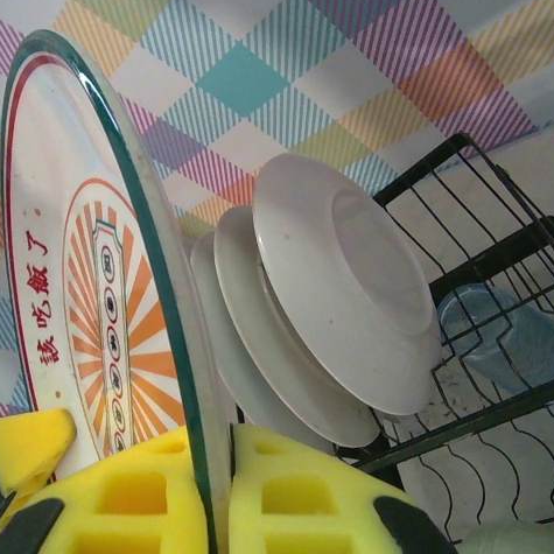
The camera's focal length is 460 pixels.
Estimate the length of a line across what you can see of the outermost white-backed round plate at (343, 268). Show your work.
Real size ≈ 19.0 cm
Edges: (275, 157), (422, 408)
Size in pixels = √((422 - 275)² + (408 - 157)²) = 291 px
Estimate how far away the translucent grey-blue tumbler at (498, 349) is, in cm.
38.9
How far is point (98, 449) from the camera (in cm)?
19.8
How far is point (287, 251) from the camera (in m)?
0.26
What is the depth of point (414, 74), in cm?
53.5
